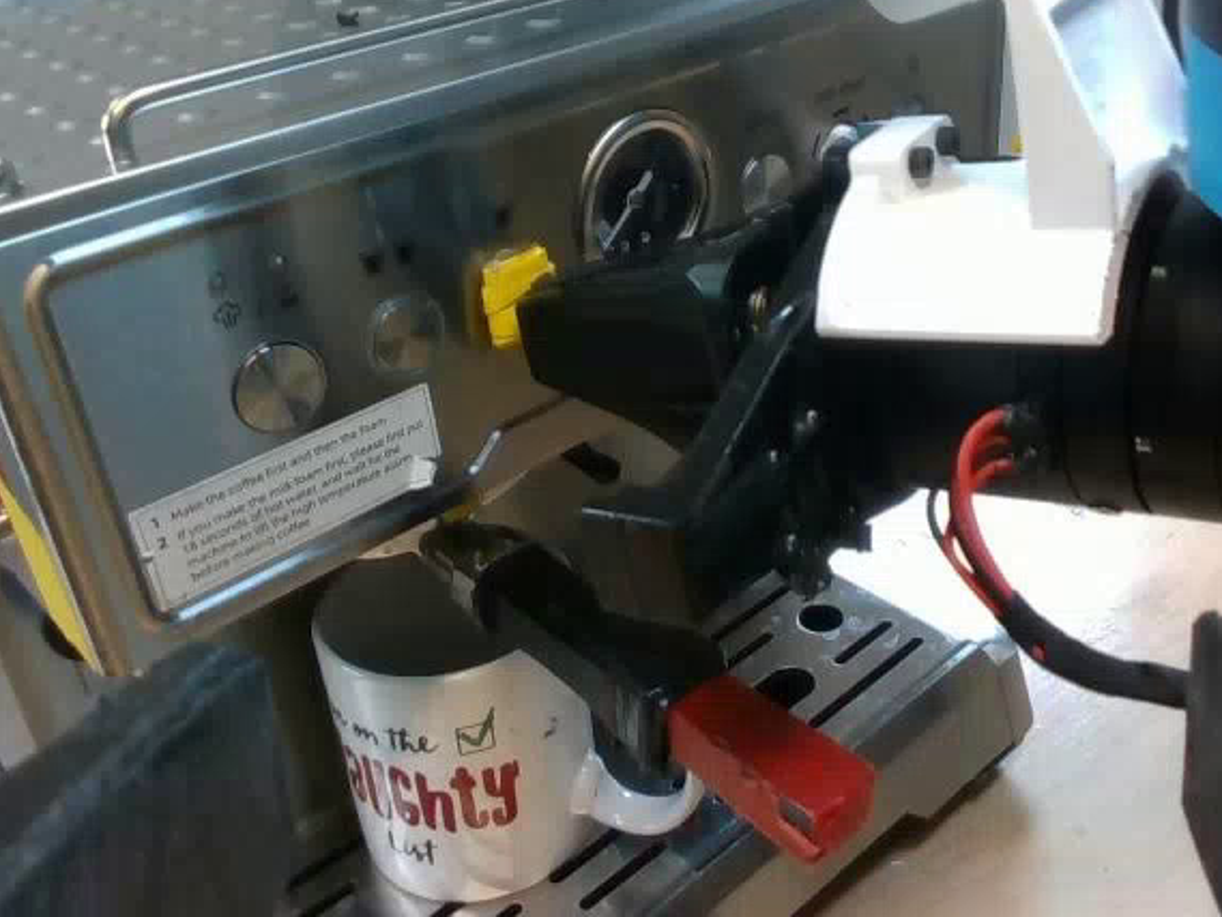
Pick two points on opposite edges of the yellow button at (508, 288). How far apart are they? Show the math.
Actual size ≈ 2.2 cm
Edge pixels: (488, 335), (527, 247)
Size in pixels = √((527 - 488)² + (335 - 247)²) = 96 px
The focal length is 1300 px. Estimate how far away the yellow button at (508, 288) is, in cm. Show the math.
Distance from the camera = focal length × actual size / size in pixels = 1300 × 2.2 / 96 = 29.8 cm
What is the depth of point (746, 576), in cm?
21.9
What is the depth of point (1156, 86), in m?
0.223
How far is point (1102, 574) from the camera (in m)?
0.642
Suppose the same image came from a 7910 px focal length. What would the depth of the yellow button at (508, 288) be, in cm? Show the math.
Distance from the camera = focal length × actual size / size in pixels = 7910 × 2.2 / 96 = 181.3 cm
